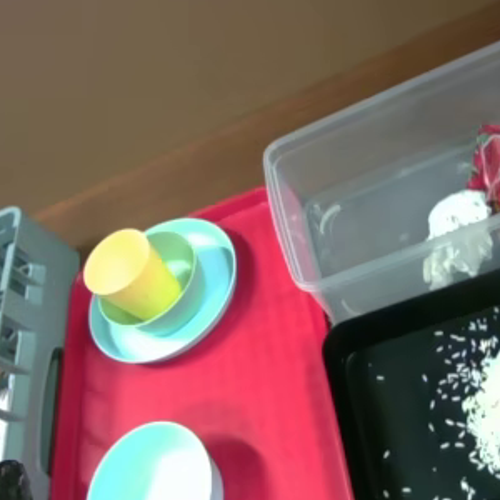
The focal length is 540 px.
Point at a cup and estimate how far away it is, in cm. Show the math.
Location: (130, 280)
Edges: (89, 258), (181, 288)
Apparent size = √((181 - 89)² + (288 - 258)²) = 97 px
Actual size ≈ 9.7 cm
Depth = focal length · actual size / apparent size = 540 · 9.7 / 97 = 54.0 cm
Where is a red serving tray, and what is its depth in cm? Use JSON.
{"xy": [240, 389], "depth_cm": 51.3}
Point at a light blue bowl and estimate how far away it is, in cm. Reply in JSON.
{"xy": [155, 492], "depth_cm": 48.5}
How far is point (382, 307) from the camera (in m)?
0.46
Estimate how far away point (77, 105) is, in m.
0.69
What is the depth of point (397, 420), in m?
0.44
